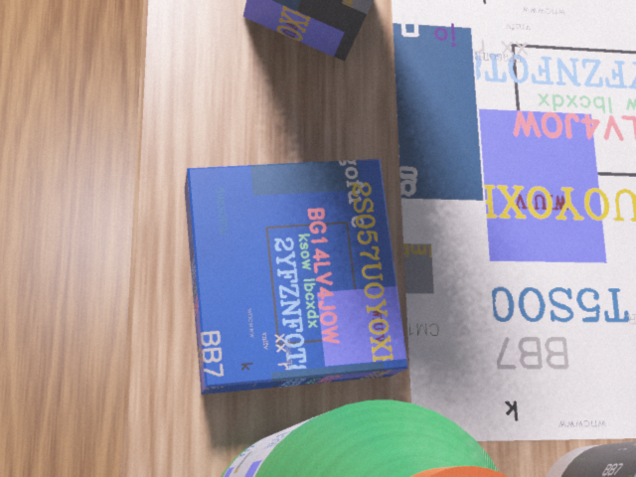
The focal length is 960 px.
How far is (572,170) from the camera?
15.85 inches

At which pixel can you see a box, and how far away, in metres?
(292, 274), 0.343 metres

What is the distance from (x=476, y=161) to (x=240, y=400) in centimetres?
13.8

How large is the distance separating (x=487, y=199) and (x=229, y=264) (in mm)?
117

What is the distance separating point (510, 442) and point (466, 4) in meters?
0.19

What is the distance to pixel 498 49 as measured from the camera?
0.41m

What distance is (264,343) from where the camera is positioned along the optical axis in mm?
335

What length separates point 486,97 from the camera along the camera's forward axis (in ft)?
1.32

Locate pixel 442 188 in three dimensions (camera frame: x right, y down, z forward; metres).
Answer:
(0.051, -0.020, 0.390)

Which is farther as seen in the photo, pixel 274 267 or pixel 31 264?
pixel 31 264

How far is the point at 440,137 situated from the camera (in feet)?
1.30

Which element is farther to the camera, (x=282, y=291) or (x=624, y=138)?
(x=624, y=138)

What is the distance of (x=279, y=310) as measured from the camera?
0.34 meters

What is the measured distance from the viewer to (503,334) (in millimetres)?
379

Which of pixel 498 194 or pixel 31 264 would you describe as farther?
pixel 31 264

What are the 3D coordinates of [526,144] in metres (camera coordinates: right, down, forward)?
(0.087, -0.039, 0.402)

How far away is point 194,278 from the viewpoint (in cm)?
34.7

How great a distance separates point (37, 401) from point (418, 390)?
2.478 feet
